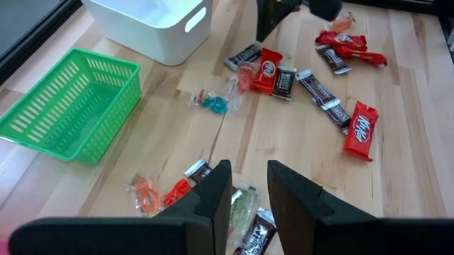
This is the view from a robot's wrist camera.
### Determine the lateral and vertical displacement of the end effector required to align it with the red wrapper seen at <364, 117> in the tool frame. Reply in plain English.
To center the red wrapper seen at <364, 117> on the tool axis, the gripper moves 0.182 m right and 0.039 m down.

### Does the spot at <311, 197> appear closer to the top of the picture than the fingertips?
No.

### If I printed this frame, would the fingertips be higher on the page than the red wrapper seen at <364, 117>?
No.

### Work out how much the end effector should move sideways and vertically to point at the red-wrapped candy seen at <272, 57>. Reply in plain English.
To aim the arm at the red-wrapped candy seen at <272, 57>, jog it 0.062 m right and 0.038 m up.

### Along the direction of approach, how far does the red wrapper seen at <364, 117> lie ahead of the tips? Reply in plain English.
The remaining forward travel before the fingers are even with the red wrapper seen at <364, 117> is 0.214 m.

